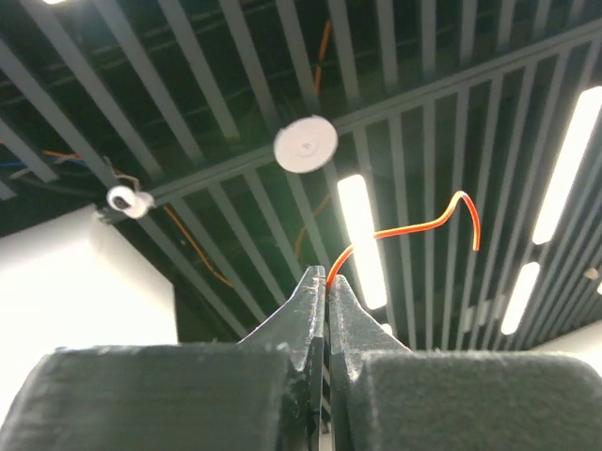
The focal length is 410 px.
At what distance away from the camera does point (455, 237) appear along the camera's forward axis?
2.370 meters

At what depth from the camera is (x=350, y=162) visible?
172.7 cm

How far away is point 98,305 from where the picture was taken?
1.349 metres

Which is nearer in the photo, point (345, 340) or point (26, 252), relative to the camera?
point (345, 340)

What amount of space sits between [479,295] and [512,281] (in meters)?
0.289

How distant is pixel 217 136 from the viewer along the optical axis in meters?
1.539

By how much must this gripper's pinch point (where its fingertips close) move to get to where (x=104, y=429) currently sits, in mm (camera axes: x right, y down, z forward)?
(-25, -5, -117)

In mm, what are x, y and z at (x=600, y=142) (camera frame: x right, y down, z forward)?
(1661, -462, 2118)

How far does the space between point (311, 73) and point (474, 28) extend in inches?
23.70

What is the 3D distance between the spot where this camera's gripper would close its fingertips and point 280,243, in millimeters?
1849

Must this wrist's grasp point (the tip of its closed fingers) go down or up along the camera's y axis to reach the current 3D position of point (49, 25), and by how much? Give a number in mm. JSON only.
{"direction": "up", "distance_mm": 550}

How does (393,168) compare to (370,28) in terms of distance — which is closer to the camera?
(370,28)

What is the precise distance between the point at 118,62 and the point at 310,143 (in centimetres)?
66.3

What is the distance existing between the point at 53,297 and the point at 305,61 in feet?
3.625

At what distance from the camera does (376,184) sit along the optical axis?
6.268ft

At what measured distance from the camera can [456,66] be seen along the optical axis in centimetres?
150.4

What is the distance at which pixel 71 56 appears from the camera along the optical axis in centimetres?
118.4

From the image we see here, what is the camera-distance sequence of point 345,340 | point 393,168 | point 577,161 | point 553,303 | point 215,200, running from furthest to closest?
1. point 553,303
2. point 577,161
3. point 393,168
4. point 215,200
5. point 345,340

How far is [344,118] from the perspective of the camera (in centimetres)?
150.7

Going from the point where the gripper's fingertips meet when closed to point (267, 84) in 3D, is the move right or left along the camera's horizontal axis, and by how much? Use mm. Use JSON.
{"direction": "left", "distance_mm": 119}

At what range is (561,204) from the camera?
2.364 m

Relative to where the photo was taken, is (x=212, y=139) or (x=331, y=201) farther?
(x=331, y=201)

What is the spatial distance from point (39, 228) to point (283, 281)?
3.817ft

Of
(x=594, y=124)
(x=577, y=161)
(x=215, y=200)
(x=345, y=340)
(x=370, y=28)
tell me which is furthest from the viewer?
(x=577, y=161)

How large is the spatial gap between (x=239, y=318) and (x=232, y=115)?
1319 millimetres

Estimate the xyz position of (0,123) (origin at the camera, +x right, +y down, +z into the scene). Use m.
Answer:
(-0.897, -0.305, 1.276)

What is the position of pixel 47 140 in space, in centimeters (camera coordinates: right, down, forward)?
(-83.5, -28.1, 139.9)
